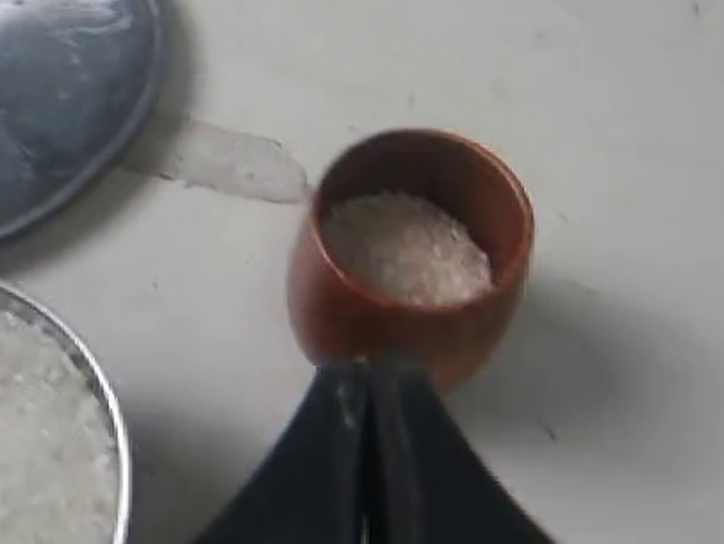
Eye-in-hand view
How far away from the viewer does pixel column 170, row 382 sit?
30.8 cm
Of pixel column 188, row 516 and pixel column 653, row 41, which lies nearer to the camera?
pixel column 188, row 516
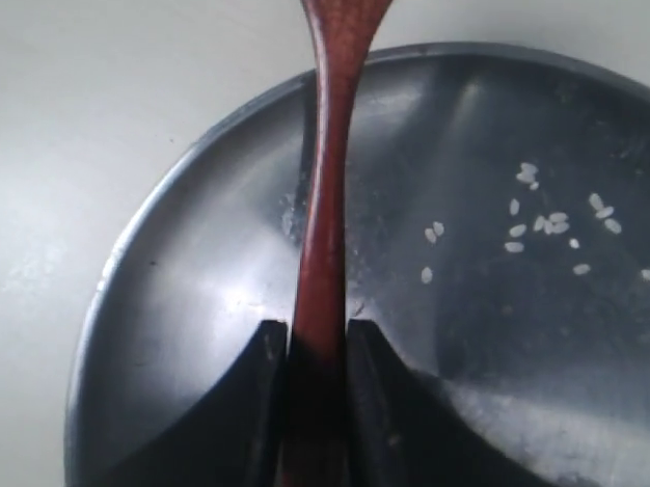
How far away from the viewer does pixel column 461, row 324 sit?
14.7 cm
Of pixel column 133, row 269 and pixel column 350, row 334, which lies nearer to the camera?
pixel column 350, row 334
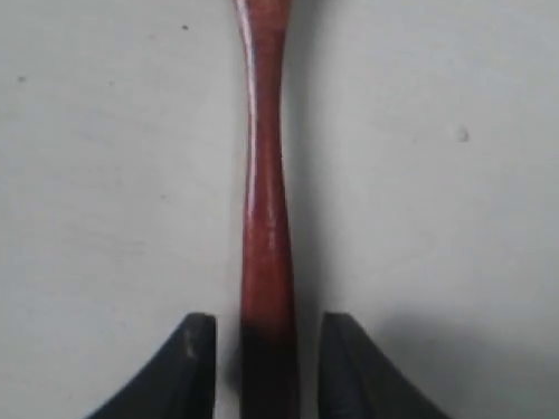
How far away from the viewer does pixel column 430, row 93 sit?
14.4 cm
